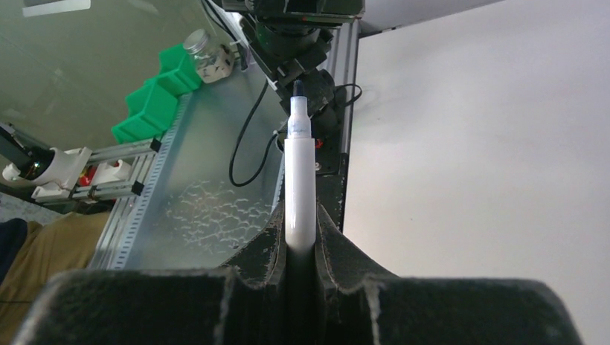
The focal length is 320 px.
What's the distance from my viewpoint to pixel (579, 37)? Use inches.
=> About 19.1 inches
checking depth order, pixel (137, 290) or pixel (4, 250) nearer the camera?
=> Pixel (137, 290)
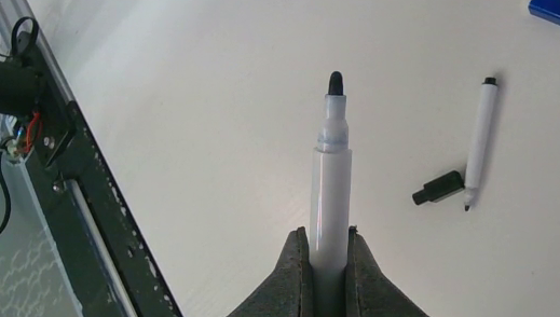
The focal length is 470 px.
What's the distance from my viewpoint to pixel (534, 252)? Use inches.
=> About 10.2 inches
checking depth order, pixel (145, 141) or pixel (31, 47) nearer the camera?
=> Pixel (145, 141)
